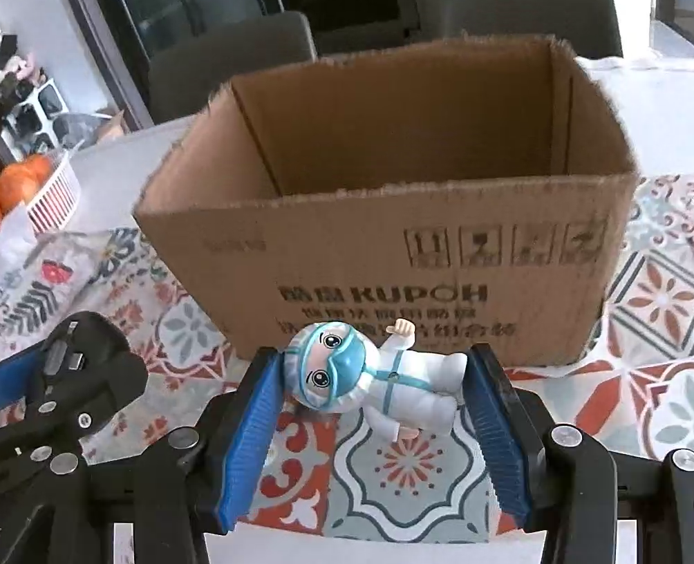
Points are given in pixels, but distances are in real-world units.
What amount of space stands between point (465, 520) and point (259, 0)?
163.3 cm

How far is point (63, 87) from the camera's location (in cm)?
152.1

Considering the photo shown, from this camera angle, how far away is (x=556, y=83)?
227 millimetres

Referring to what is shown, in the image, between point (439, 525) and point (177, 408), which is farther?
point (177, 408)

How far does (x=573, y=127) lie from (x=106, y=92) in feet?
6.41

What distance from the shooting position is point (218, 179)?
27.2cm

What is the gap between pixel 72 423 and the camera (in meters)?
0.11

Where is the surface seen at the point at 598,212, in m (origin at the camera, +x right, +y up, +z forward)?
(0.094, 0.025, 0.139)

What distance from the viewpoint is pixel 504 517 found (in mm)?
195

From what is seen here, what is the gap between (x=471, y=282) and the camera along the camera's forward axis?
18.5 cm

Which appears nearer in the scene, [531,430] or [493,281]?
[531,430]

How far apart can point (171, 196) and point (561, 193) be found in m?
0.20

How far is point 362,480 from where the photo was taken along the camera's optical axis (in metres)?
0.23

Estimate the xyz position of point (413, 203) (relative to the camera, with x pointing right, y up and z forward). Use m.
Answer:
(0.024, 0.029, 0.154)

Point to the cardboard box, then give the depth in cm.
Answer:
(400, 254), 17.8 cm

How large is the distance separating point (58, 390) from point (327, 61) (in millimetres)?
245

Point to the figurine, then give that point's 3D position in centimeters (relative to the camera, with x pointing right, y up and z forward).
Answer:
(376, 378), at (0.8, -2.6, 11.1)

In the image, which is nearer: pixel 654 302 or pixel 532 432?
pixel 532 432

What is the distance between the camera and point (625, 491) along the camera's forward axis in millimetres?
61
